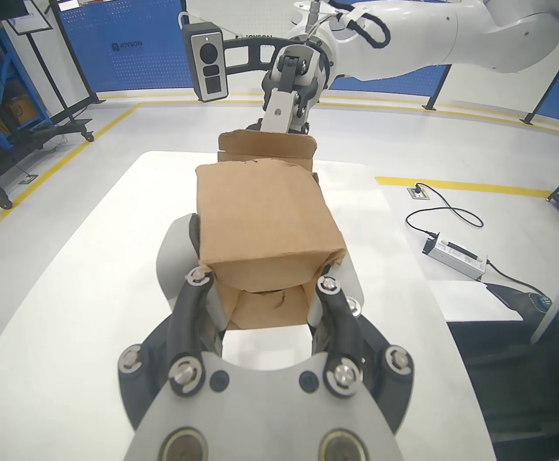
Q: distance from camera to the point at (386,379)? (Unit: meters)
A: Close to 0.063 meters.
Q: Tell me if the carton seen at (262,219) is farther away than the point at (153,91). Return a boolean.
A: False
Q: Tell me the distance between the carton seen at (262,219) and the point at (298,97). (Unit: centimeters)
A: My estimate is 13.5 centimeters.
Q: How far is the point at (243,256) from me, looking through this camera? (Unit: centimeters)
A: About 9.2 centimeters from the camera.
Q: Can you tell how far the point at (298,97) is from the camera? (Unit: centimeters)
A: Roughly 17.7 centimeters.
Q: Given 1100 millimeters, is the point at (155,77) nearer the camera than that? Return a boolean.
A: False
